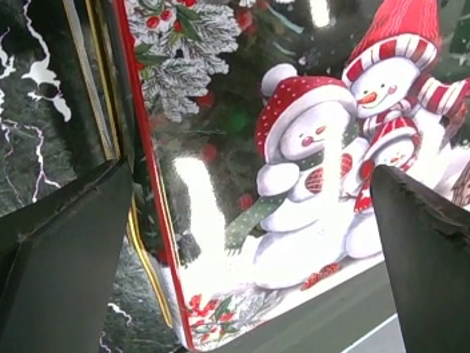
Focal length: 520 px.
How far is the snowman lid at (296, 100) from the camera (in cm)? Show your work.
Actual size ≈ 2.8 cm
Endpoints: (256, 126), (333, 78)
Apparent size = √((333 − 256)² + (126 − 78)²) = 91 px
Depth = focal length × actual size ÷ apparent size = 520 × 2.8 ÷ 91 = 16.0 cm
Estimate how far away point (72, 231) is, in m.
0.103
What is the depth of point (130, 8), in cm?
11.7
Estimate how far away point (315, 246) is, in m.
0.199
